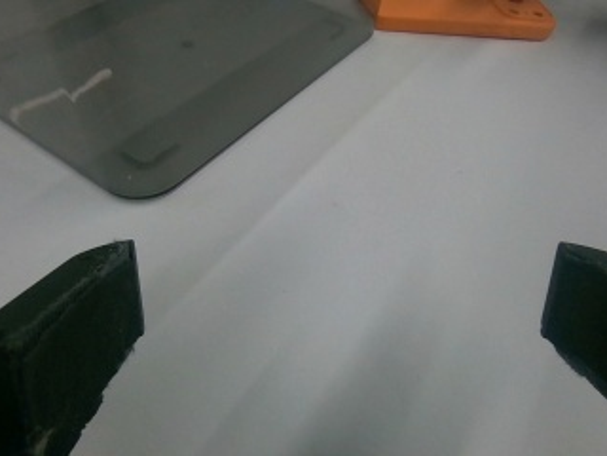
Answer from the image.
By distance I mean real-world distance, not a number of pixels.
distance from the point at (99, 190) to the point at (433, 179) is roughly 16.2 cm
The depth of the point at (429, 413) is 14.2 cm.
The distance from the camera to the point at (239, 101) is 23.3 cm.
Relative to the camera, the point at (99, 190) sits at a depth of 18.7 cm.
